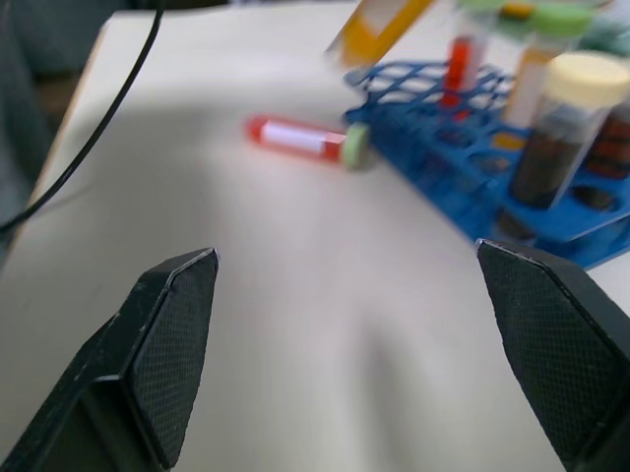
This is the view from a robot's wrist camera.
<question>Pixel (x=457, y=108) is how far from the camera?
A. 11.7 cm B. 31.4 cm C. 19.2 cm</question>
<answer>B</answer>
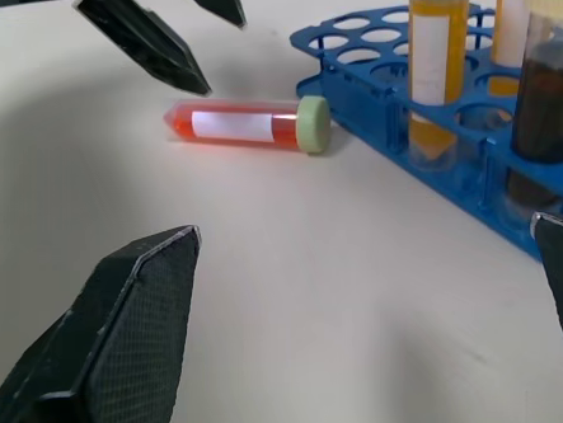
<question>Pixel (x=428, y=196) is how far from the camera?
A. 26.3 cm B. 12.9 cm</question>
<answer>A</answer>
